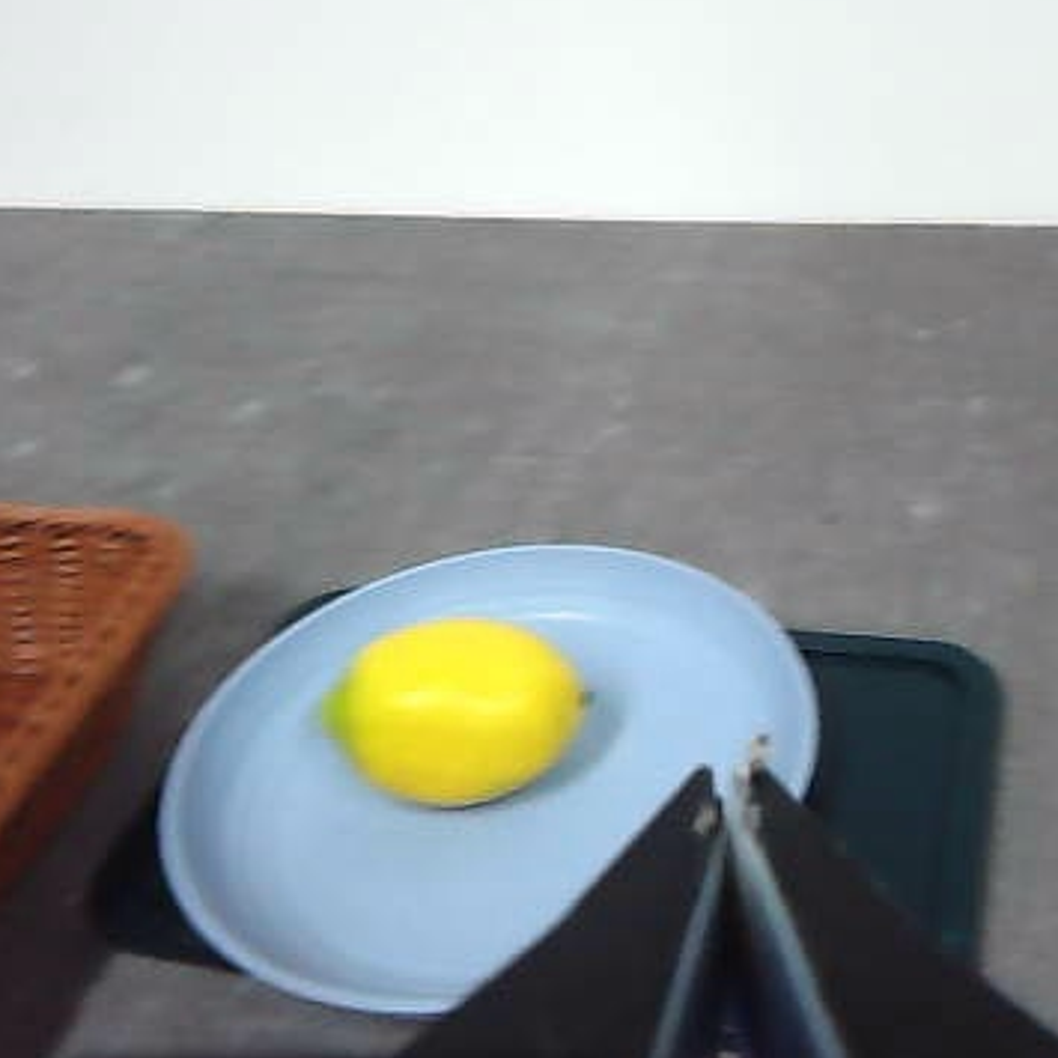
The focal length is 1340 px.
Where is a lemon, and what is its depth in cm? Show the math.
Position in the image: (454, 710)
Opposite edges: (368, 776), (545, 639)
Size in the image = sqrt((545 - 368)^2 + (776 - 639)^2) = 224 px
Physical size: about 6.6 cm
Distance from the camera = focal length * physical size / size in the image = 1340 * 6.6 / 224 = 39.5 cm
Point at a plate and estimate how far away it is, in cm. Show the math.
Position in the image: (341, 892)
Opposite edges: (194, 922), (738, 594)
Size in the image = sqrt((738 - 194)^2 + (922 - 594)^2) = 635 px
Physical size: about 19.8 cm
Distance from the camera = focal length * physical size / size in the image = 1340 * 19.8 / 635 = 41.8 cm
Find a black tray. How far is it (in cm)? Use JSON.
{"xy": [913, 710], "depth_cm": 45.7}
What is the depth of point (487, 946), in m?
0.383
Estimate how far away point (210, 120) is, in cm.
82.0
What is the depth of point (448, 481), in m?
0.595
